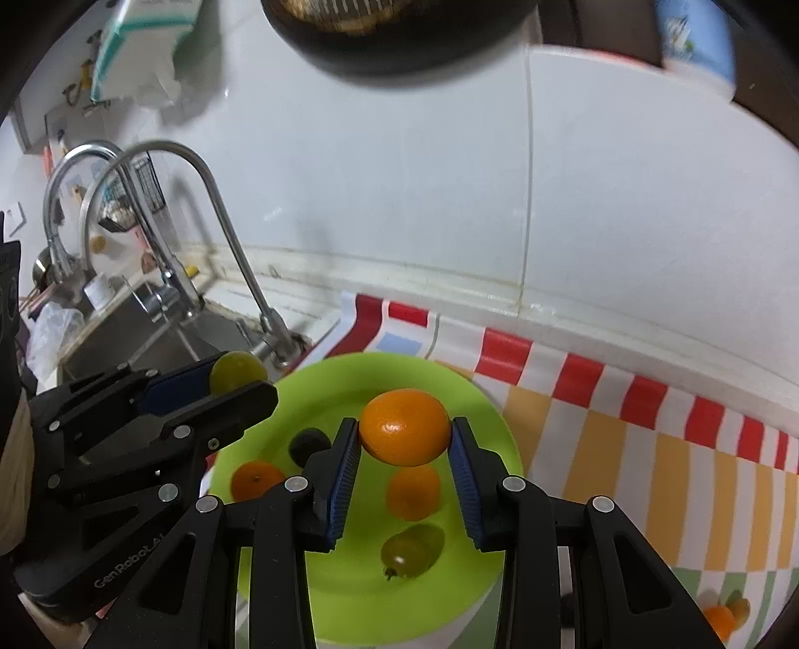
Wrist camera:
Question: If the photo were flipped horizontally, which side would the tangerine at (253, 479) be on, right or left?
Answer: right

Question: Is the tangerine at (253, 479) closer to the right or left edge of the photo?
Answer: left

